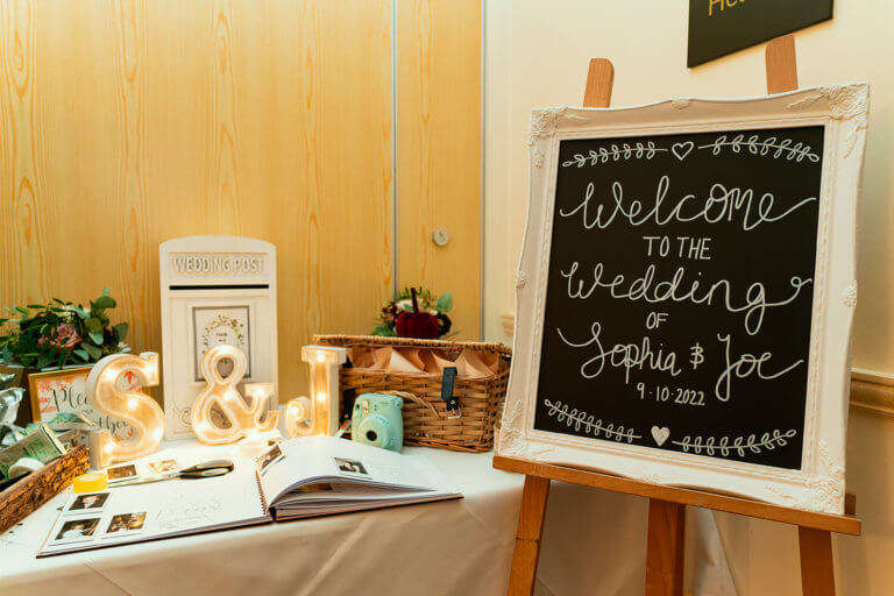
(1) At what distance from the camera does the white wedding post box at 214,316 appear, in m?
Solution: Roughly 1.309 metres.
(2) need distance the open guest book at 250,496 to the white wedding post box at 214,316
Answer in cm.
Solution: Roughly 44.1 centimetres.
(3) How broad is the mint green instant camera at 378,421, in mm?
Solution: Roughly 111 millimetres.
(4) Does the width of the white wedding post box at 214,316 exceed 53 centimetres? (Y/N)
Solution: N.
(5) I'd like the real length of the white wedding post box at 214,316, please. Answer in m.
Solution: Roughly 0.407 metres.
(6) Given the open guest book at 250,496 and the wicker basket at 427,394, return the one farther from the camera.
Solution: The wicker basket.
